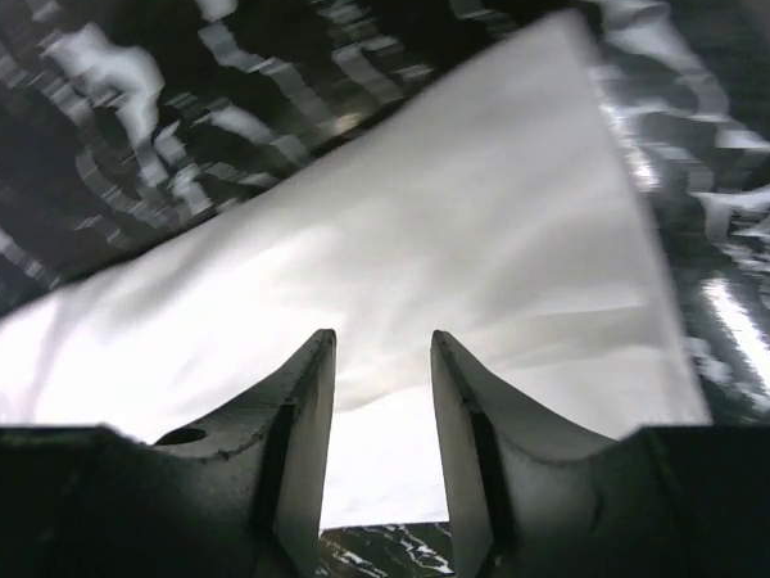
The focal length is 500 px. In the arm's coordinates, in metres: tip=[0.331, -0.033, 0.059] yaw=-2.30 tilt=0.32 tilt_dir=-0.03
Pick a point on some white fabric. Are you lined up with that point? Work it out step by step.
White fabric: at (483, 218)
Spot straight below the gripper: (411, 249)
Offset right in the picture ≈ 0.025 m
Offset up in the picture ≈ 0.016 m
Picture right, in the arm's axes = (cos(yaw), sin(yaw)) = (cos(-2.30), sin(-2.30)) = (-0.666, -0.746)
Picture up, in the arm's axes = (-sin(yaw), cos(yaw)) = (0.746, -0.666)
Move = offset right × picture right + offset up × picture up = 0.025 × (-0.666, -0.746) + 0.016 × (0.746, -0.666) = (-0.005, -0.029) m
Goal = tip + move = (0.331, -0.033) + (-0.005, -0.029) = (0.326, -0.062) m
Distance to move = √((-0.005)² + (-0.029)²) = 0.029 m
Lined up (within 0.02 m)? 0.029 ≥ 0.02, so no
